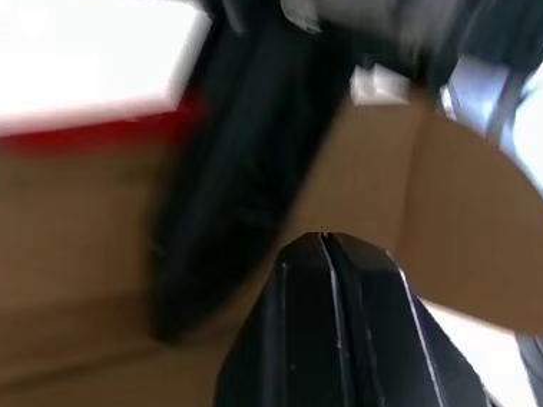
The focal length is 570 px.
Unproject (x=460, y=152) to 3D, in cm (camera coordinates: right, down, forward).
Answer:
(5.4, -1.5, 16.2)

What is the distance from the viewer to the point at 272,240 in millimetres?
137

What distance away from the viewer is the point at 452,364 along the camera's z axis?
0.208 feet

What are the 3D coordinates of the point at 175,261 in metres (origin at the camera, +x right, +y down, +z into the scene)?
(-0.022, 0.013, 0.128)

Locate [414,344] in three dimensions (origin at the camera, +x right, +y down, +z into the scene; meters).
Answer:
(0.016, 0.016, 0.064)

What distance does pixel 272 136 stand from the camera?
11.9cm

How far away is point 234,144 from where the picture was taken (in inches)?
4.58

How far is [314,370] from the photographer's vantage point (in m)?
0.060

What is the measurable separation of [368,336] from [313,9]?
5.4 centimetres

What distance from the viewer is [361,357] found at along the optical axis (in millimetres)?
62

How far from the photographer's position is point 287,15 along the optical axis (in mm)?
96

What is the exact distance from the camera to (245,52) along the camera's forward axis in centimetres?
10.6

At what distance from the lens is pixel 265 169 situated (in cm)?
12.4
